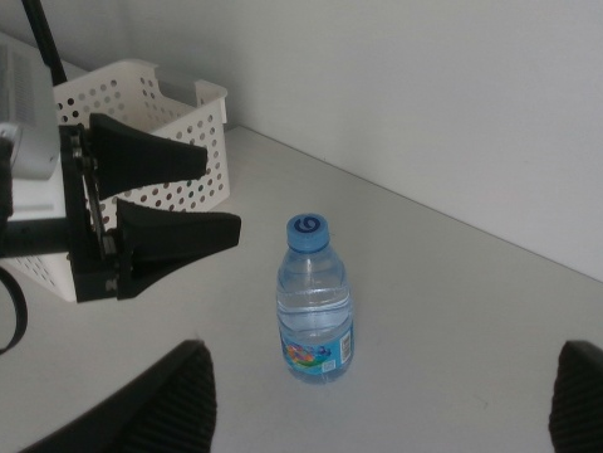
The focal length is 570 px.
the bottle grasp width = 60 millimeters
